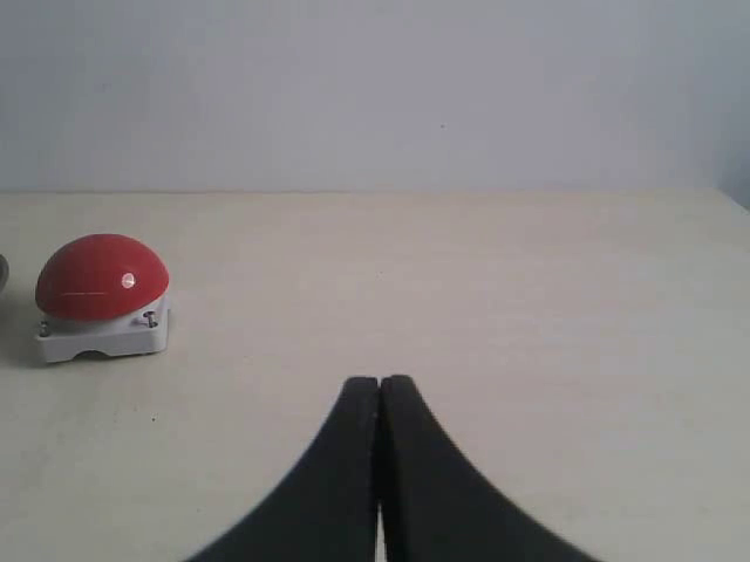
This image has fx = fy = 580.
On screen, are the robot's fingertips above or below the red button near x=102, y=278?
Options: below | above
below
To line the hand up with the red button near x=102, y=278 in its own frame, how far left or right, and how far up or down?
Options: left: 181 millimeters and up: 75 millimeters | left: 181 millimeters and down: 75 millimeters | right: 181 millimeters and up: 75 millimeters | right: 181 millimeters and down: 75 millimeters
left: 181 millimeters and down: 75 millimeters
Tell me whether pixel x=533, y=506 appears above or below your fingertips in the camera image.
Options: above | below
below
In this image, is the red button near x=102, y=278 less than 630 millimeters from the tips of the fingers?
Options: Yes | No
Yes
